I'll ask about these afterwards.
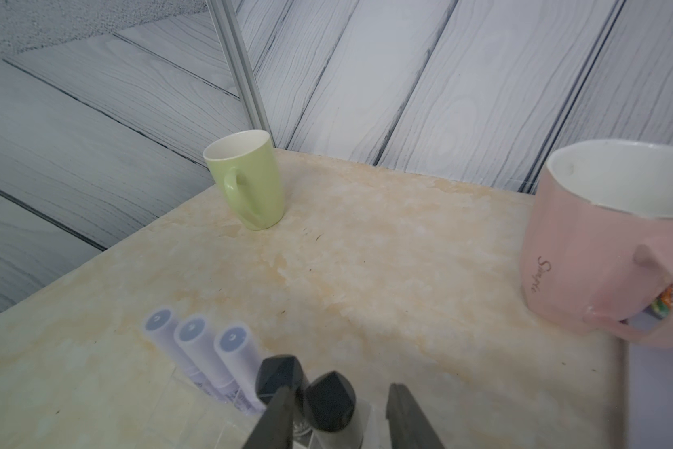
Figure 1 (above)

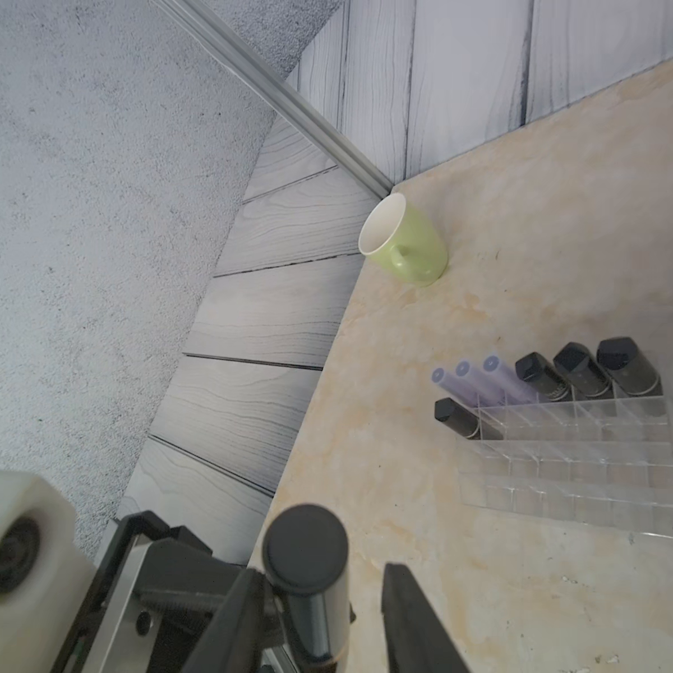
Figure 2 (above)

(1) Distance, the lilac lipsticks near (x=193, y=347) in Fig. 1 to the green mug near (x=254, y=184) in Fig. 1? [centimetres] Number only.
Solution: 21.6
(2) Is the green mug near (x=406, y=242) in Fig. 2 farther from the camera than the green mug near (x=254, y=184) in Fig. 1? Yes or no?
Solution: yes
